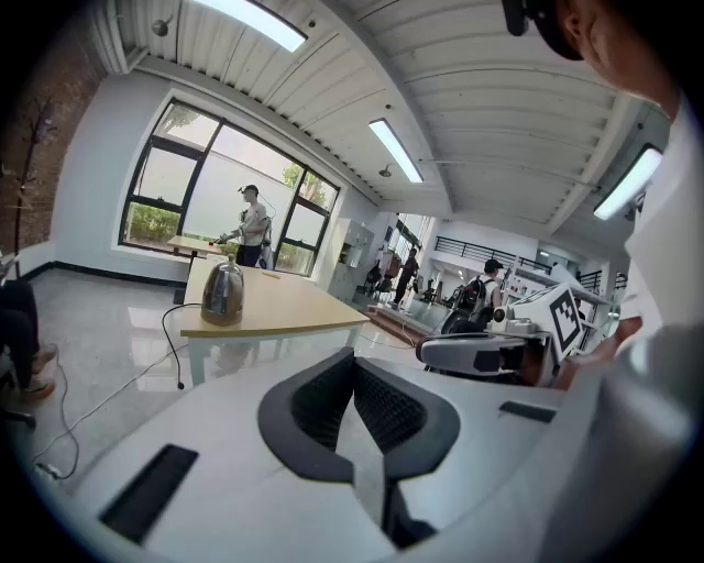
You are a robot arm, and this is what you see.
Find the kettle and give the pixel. 222,294
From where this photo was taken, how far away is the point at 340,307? 1.14m
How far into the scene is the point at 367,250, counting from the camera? 3.82m
